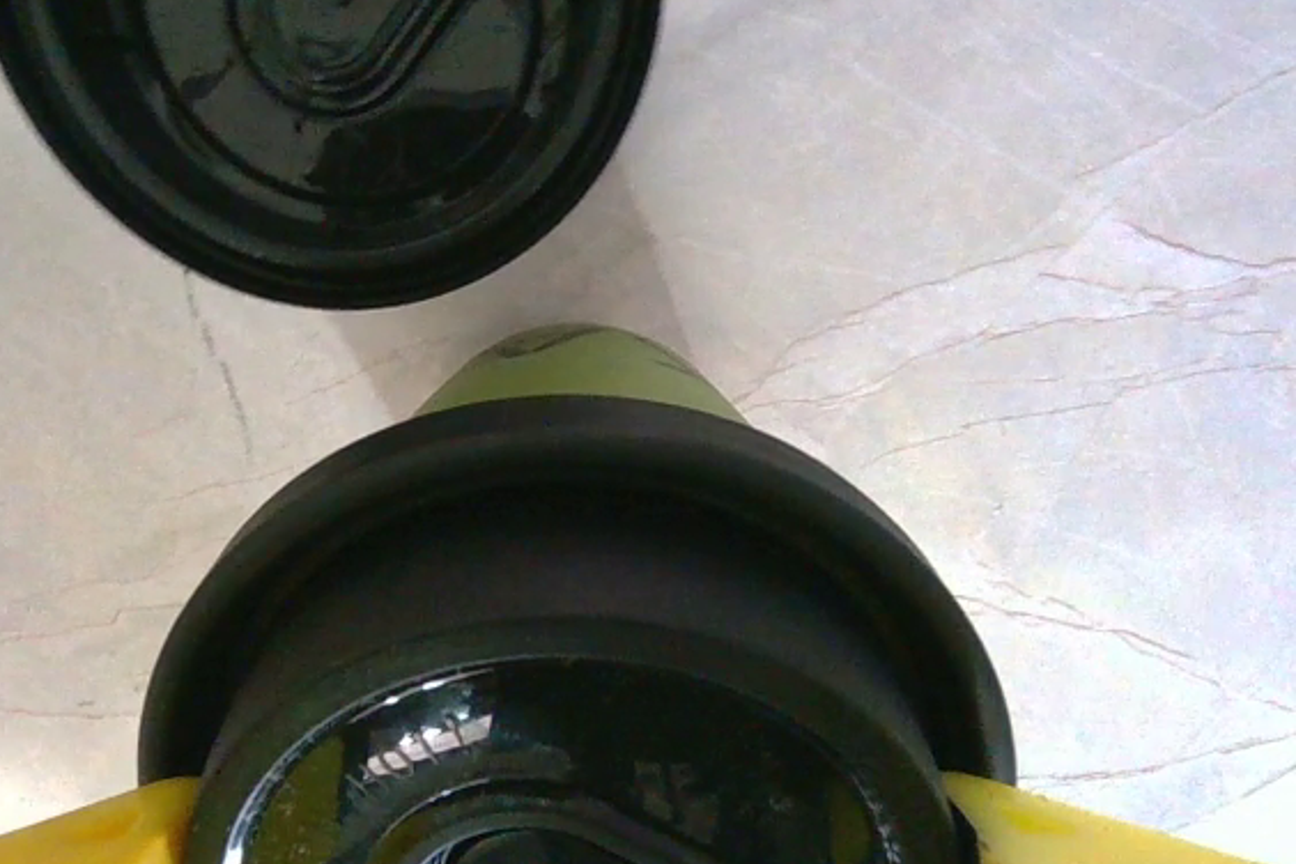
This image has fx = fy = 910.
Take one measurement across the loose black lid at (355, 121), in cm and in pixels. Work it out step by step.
True size ~ 8.1 cm
Edge pixels: (33, 121), (628, 121)
Size in the image = 628 - 33 = 595 px
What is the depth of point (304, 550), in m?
0.08
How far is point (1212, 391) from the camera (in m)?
0.18
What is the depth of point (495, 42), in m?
0.14
